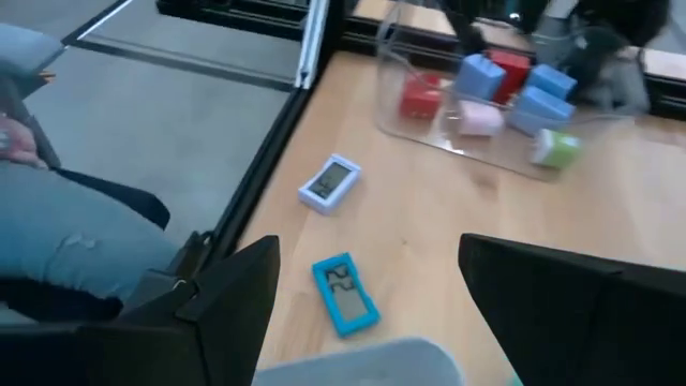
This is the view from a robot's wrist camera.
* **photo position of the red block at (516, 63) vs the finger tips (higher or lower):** higher
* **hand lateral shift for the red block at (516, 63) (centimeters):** 20.1 to the right
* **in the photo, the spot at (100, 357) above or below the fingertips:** below
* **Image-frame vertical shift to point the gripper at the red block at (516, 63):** up
